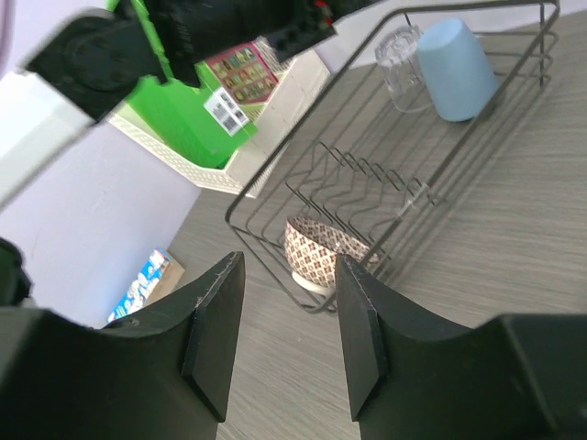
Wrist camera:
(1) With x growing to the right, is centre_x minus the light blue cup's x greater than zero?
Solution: no
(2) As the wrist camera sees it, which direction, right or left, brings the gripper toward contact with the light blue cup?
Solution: right
